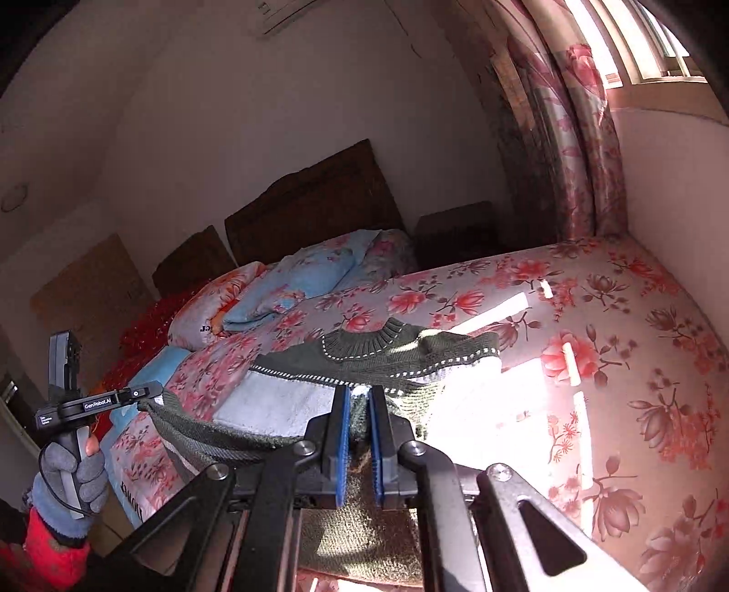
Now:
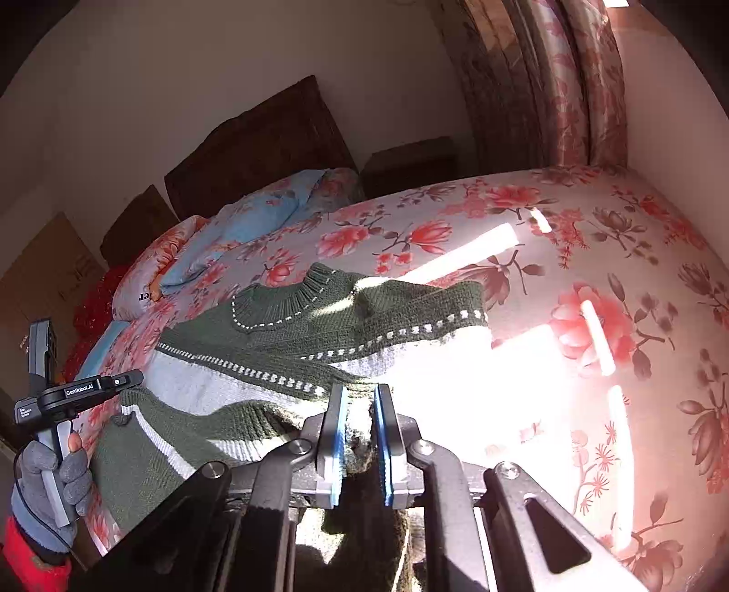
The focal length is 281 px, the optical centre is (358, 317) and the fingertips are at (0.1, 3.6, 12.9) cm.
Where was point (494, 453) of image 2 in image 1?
[500, 428]
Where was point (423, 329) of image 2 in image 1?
[462, 358]
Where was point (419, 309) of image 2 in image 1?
[461, 348]
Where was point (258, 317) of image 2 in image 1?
[346, 352]
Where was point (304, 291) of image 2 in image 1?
[382, 336]
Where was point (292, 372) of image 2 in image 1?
[382, 383]
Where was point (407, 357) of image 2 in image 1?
[452, 374]
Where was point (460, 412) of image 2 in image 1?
[480, 403]
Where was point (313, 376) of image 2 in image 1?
[396, 385]
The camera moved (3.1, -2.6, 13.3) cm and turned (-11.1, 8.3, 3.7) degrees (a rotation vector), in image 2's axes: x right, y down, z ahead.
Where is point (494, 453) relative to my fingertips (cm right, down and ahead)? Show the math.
Match in image 1: (500, 428)
Lens distortion: significant, but it mostly cancels in the depth
Corrected for the turn = (500, 428) rotated by (11.1, -8.3, -3.7) degrees = (451, 357)
Shift in y = 357 - 453 = -96 px
Pixels from centre = 357 - 317 = 40 px
Depth = (focal length * move down - pixels from centre * move ahead) / shift = (281 * (-2.6) - 40 * 13.3) / (-96) = (-730.6 - 532) / (-96) = -1262.6 / (-96) = 13.2 cm
Right of the camera: about 7.8 cm
Down from the camera: about 7.7 cm
Offset = (right, down, depth) - fingertips = (7.8, 7.7, 13.2) - (0.1, 3.6, 12.9) = (7.7, 4.1, 0.3) cm
Would the fingertips close on that exact spot? no
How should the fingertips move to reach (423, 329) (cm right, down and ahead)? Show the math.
Match in image 1: (462, 358)
Lens distortion: too large to triangulate
Depth: about 17.7 cm
Right of the camera = (x - centre x) * depth / focal length = (423 - 358) * 17.7 / 281 = 4.1 cm
Down from the camera = (y - centre y) * depth / focal length = (329 - 317) * 17.7 / 281 = 0.8 cm
Offset = (right, down, depth) - fingertips = (4.1, 0.8, 17.7) - (0.1, 3.6, 12.9) = (4.0, -2.8, 4.8) cm
Would the fingertips close on that exact spot? no
